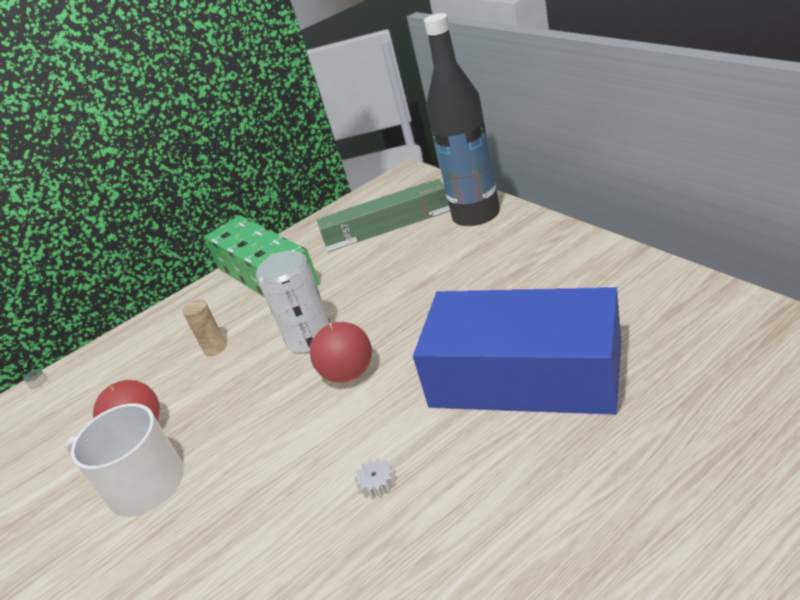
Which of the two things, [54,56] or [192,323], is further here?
[54,56]

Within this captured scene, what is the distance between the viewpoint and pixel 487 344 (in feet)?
2.524

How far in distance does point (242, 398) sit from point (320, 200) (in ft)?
2.544

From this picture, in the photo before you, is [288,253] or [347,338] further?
[288,253]

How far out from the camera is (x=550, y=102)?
3.541 feet

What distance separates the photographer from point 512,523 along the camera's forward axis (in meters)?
0.687

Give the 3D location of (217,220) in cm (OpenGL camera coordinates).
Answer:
(-36.8, 16.0, -148.8)

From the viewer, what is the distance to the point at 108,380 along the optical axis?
1.021 metres

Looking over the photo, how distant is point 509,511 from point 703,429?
8.15 inches

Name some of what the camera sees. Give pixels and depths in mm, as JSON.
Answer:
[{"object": "nut", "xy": [35, 378], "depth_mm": 1043}, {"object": "box", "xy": [522, 350], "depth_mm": 749}]

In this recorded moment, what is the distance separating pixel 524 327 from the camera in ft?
2.548

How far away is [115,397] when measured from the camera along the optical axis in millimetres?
869

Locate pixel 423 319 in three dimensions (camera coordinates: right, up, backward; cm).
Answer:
(3.1, -2.5, -96.1)

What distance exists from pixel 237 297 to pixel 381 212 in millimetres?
253

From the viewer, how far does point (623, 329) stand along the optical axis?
858 mm

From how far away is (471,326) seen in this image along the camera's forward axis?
0.799m

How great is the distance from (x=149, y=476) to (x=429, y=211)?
22.85 inches
